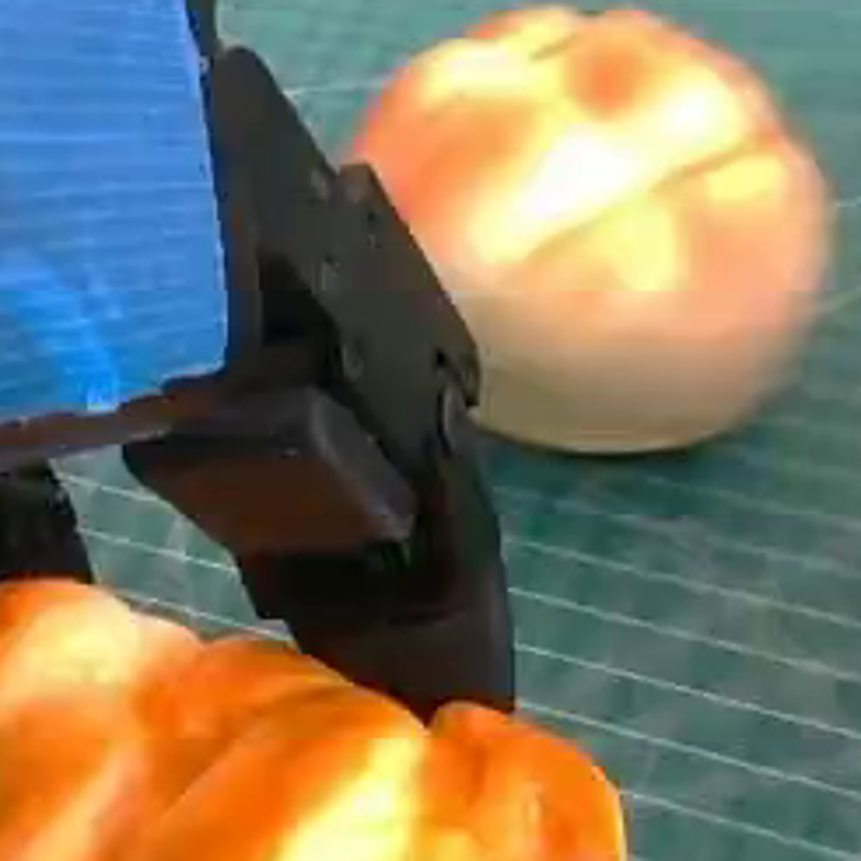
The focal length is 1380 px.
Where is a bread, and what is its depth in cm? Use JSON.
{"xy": [603, 187], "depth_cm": 18.8}
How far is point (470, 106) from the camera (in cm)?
19.3
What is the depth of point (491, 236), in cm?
18.9
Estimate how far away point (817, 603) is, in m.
0.199
